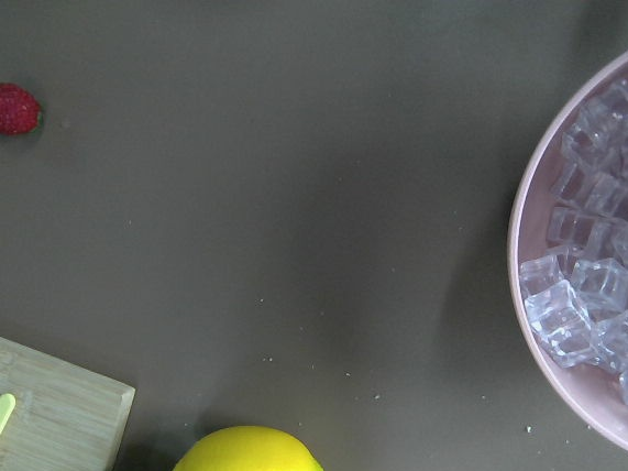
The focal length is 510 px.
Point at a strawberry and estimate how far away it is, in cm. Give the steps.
Location: (20, 110)
Edges: (20, 87), (20, 133)
Size in the image = 133 - 87 = 46 px
Physical size ≈ 2.9 cm
Depth = focal length × physical size / size in the image = 510 × 2.9 / 46 = 32.2 cm
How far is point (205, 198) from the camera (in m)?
0.333
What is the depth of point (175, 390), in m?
0.345
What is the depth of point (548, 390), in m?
0.326
